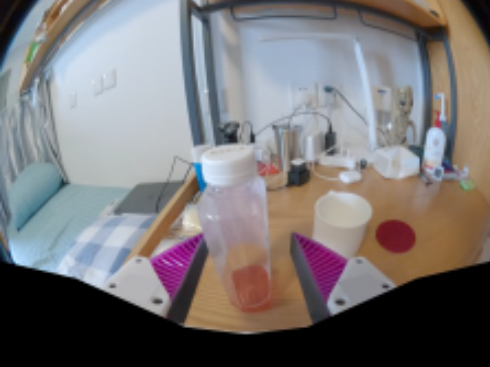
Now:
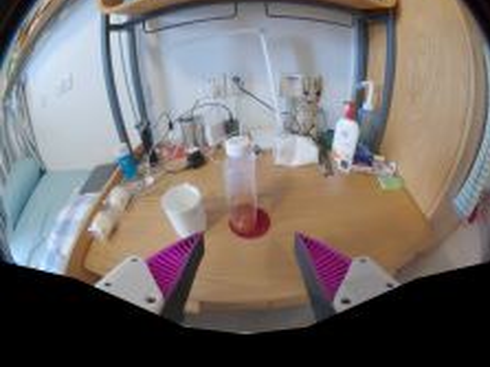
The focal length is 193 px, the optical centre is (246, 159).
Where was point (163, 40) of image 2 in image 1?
[245, 38]
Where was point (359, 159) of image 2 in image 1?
[444, 167]
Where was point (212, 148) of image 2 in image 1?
[312, 163]
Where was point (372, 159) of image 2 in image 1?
[451, 166]
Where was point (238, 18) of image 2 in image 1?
[325, 25]
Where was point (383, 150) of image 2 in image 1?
[455, 158]
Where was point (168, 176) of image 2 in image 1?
hidden
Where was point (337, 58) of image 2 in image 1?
[409, 74]
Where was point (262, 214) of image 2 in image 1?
[402, 225]
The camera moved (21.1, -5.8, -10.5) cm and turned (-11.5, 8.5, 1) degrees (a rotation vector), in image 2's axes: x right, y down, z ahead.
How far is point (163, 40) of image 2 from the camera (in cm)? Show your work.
Match in image 1: (245, 38)
Lens distortion: too large to triangulate
Depth by eye ~ 53.7 cm
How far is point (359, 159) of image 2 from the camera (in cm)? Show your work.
Match in image 1: (444, 167)
Lens distortion: too large to triangulate
Depth by eye ~ 51.8 cm
